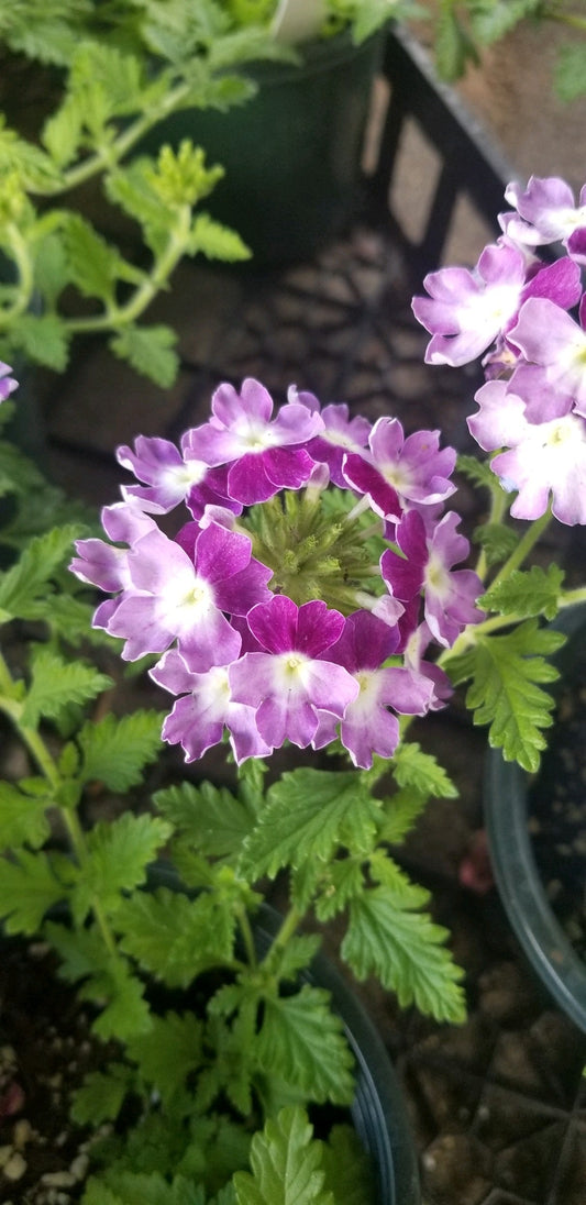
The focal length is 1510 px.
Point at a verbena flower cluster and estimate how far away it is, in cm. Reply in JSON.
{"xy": [286, 574], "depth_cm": 25.0}
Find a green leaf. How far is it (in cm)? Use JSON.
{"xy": [511, 688], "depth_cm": 26.4}
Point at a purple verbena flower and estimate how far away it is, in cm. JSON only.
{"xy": [188, 595], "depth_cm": 23.8}
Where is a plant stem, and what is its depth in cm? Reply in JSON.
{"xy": [145, 288], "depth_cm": 38.9}
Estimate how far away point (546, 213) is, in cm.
25.1
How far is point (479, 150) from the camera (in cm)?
43.6
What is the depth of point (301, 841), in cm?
26.1
